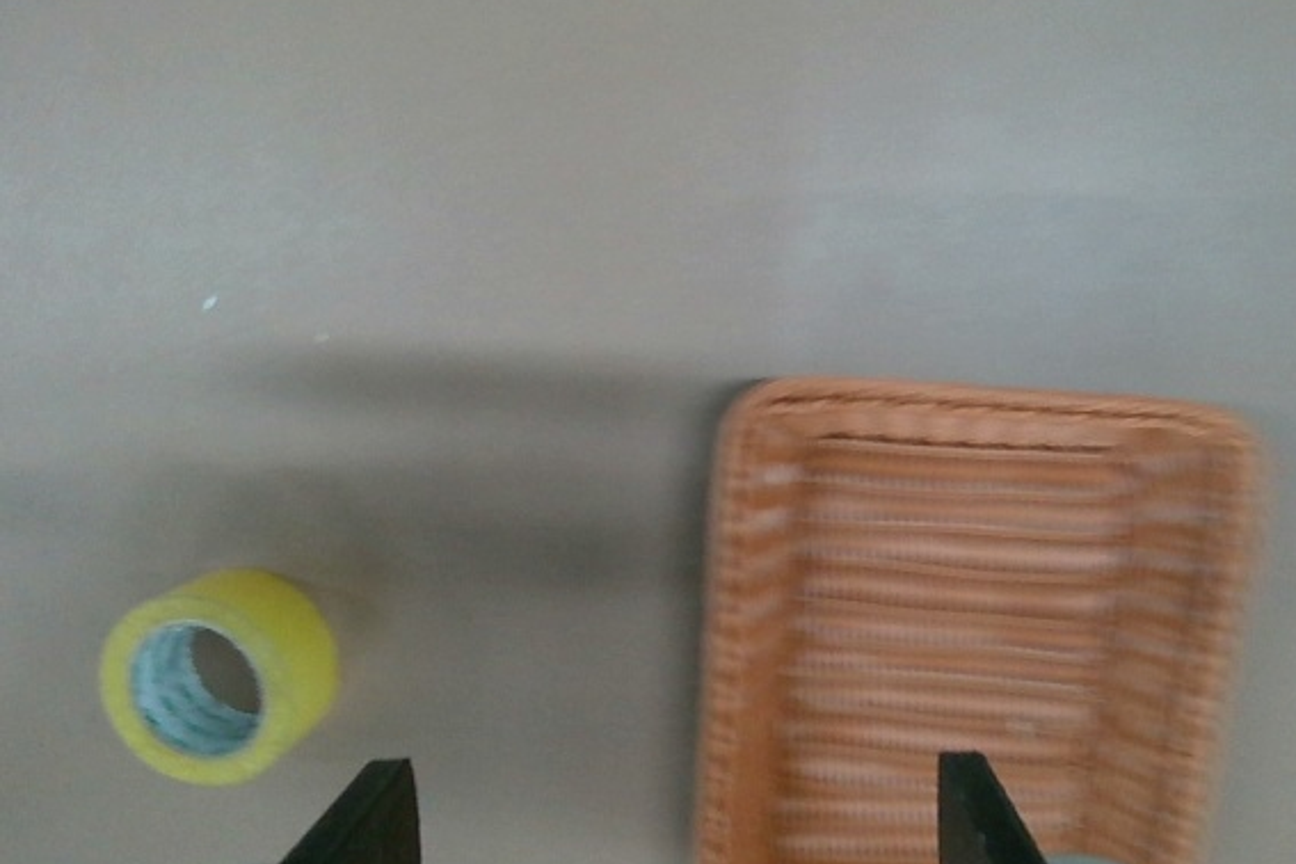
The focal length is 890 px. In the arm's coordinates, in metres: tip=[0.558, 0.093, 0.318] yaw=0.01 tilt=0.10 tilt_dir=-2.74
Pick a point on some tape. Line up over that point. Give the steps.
Tape: at (200, 730)
Where the gripper would land: (763, 484)
Error right in the picture ≈ -0.311 m
Error up in the picture ≈ -0.140 m
Picture right, in the arm's axes = (cos(yaw), sin(yaw)) = (cos(0.01), sin(0.01)) = (1.000, 0.010)
Picture up, in the arm's axes = (-sin(yaw), cos(yaw)) = (-0.010, 1.000)
Move = error right × picture right + error up × picture up = -0.311 × (1.000, 0.010) + (-0.140) × (-0.010, 1.000) = (-0.310, -0.143) m
New position = tip + move = (0.558, 0.093) + (-0.310, -0.143) = (0.248, -0.050) m
Length of the move = √((-0.310)² + (-0.143)²) = 0.341 m
Lined up before moving (within 0.02 m)? 0.341 ≥ 0.02, so no
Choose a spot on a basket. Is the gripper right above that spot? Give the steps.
Basket: at (956, 570)
Where the gripper would land: (763, 484)
Error right in the picture ≈ 0.099 m
Error up in the picture ≈ -0.053 m
Picture right, in the arm's axes = (cos(yaw), sin(yaw)) = (cos(0.01), sin(0.01)) = (1.000, 0.010)
Picture up, in the arm's axes = (-sin(yaw), cos(yaw)) = (-0.010, 1.000)
Move = error right × picture right + error up × picture up = 0.099 × (1.000, 0.010) + (-0.053) × (-0.010, 1.000) = (0.100, -0.052) m
New position = tip + move = (0.558, 0.093) + (0.100, -0.052) = (0.658, 0.041) m
Length of the move = √(0.100² + (-0.052)²) = 0.113 m
Lined up (within 0.02 m)? 0.113 ≥ 0.02, so no
